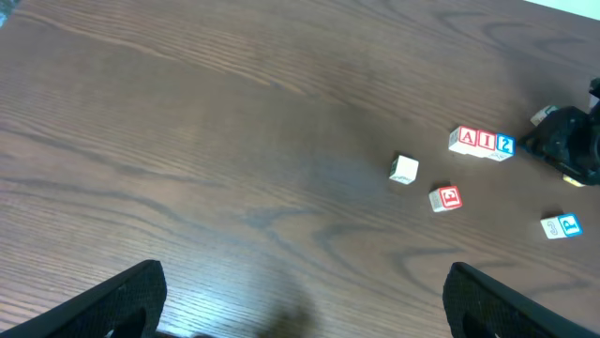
<question>Estimate depth: the cube at (405,165). Use m. No need to be exact.</question>
<answer>Somewhere near 0.44 meters.</answer>
<question>Width across the block at (444,196), please. Use m. No need to be exact.</question>
<answer>0.04 meters</answer>
<question>How far is the block at (444,196) from me, looking through this camera (m)? No need to be exact.</question>
<answer>Approximately 0.43 meters.</answer>
<question>Looking at the cube at (405,165), how wide is it (m)? No need to be exact.</question>
<answer>0.04 meters, roughly.</answer>
